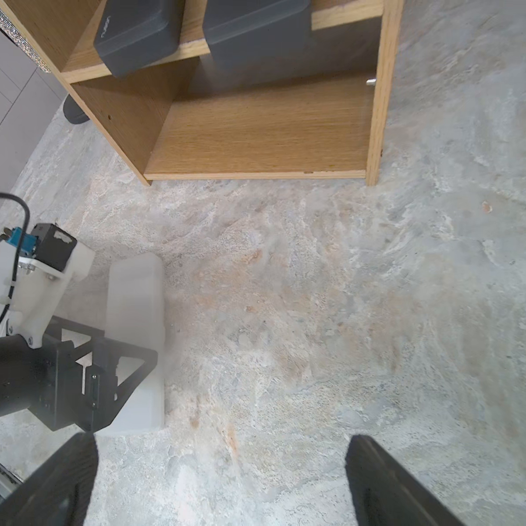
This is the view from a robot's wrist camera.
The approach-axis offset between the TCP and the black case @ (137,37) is 23.4 centimetres.
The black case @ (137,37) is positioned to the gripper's left.
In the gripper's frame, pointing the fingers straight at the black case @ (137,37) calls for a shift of 7.2 centimetres to the left and 14.2 centimetres up.
